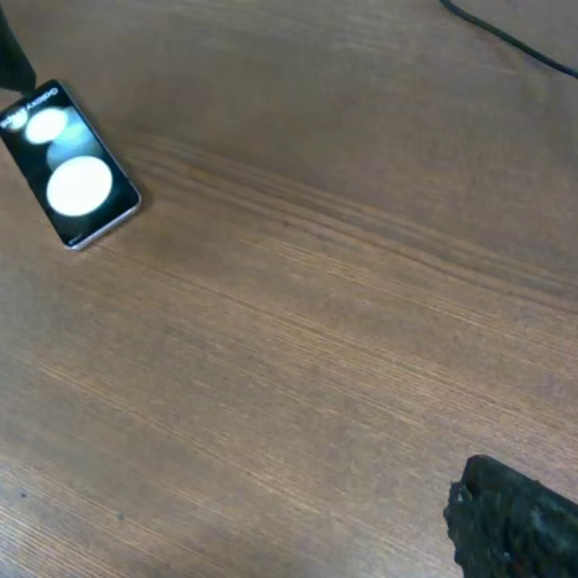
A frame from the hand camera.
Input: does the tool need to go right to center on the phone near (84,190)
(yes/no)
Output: no
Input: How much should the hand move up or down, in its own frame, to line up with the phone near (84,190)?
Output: down by 3.3cm
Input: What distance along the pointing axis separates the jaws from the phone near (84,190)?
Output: 34.7cm
